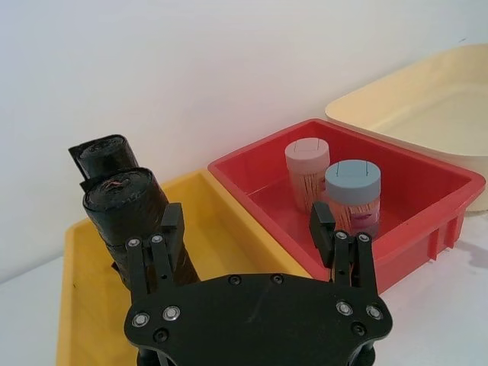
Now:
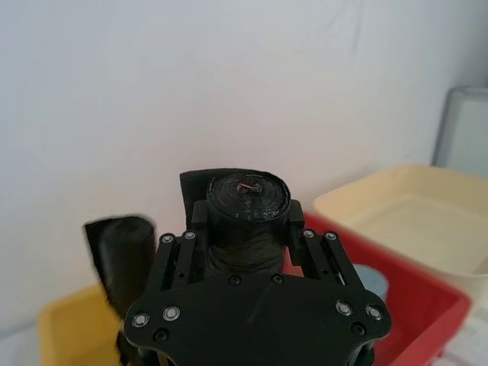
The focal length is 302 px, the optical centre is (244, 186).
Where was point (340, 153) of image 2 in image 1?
[364, 49]
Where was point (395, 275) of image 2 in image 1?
[405, 168]
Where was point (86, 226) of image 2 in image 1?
[70, 150]
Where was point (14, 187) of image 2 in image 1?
[27, 130]
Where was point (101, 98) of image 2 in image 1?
[77, 31]
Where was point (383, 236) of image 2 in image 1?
[416, 135]
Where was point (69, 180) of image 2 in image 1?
[71, 118]
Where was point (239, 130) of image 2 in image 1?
[232, 40]
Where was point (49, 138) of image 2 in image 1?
[42, 80]
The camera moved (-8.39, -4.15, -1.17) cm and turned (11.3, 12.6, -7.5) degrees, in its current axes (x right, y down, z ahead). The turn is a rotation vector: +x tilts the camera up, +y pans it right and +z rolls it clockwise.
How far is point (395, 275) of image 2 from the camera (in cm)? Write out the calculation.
In image 1: (405, 168)
Lens distortion: small
With the camera's turn undone = (405, 168) rotated by (-11.3, -12.6, 7.5) degrees = (326, 243)
Parallax in x = 326 - 395 = -69 px
Pixels from centre = 326 - 244 = 82 px
Depth = (focal length · move right - pixels from centre · move ahead) / parallax = (302 · (-8.39) - 82 · (-1.17)) / (-69) = (-2533.78 - (-95.94)) / (-69) = -2437.84 / (-69) = 35.3 cm
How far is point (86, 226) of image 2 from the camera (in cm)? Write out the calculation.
In image 1: (70, 150)
Lens distortion: small
With the camera's turn undone = (70, 150) rotated by (-11.3, -12.6, 7.5) degrees = (-26, 178)
Parallax in x = -26 - 86 = -112 px
Pixels from centre = -26 - 244 = -270 px
Depth = (focal length · move right - pixels from centre · move ahead) / parallax = (302 · (-8.39) - (-270) · (-1.17)) / (-112) = (-2533.78 - 315.9) / (-112) = -2849.68 / (-112) = 25.4 cm
